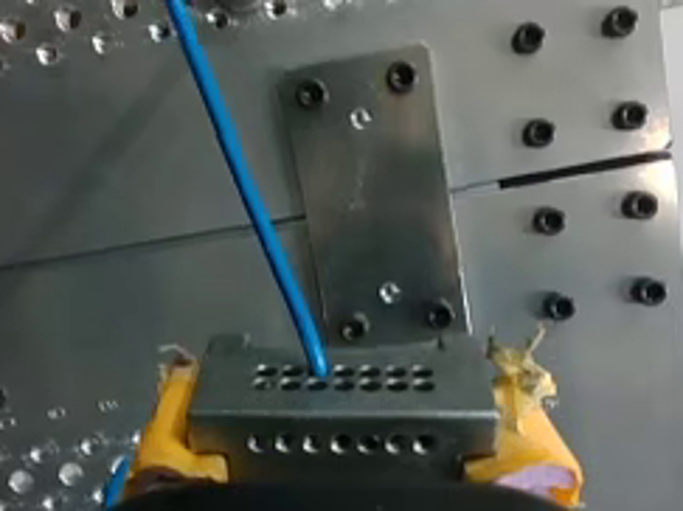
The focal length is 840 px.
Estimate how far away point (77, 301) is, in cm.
30.8
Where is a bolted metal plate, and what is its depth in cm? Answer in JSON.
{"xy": [361, 133], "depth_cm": 28.5}
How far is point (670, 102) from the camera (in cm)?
30.4
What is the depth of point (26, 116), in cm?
29.5
